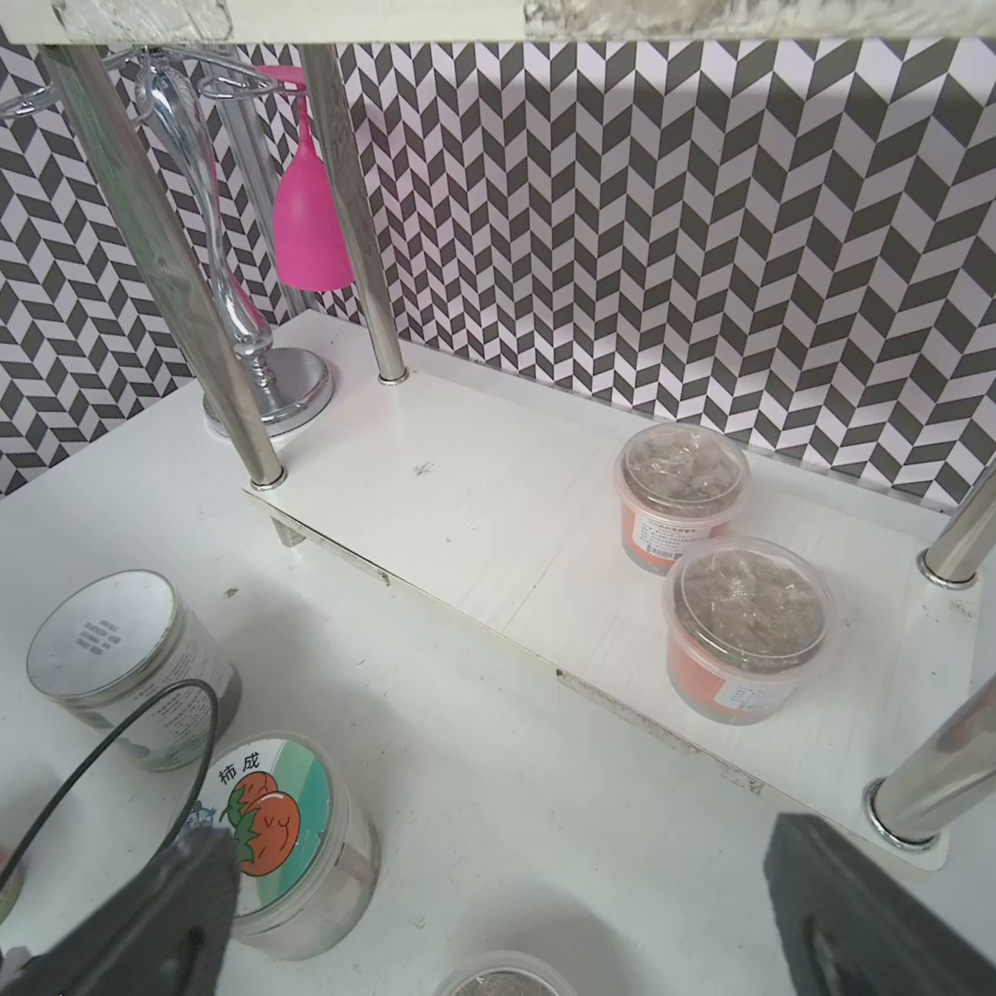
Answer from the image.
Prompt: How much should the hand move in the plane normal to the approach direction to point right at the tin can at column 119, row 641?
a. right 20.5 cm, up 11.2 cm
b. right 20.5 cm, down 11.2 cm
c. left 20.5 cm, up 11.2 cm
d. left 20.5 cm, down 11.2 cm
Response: d.

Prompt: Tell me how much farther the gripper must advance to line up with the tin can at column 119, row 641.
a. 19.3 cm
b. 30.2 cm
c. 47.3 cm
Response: a.

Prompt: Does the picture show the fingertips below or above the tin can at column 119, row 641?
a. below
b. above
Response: a.

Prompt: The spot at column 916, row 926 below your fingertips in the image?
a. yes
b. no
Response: a.

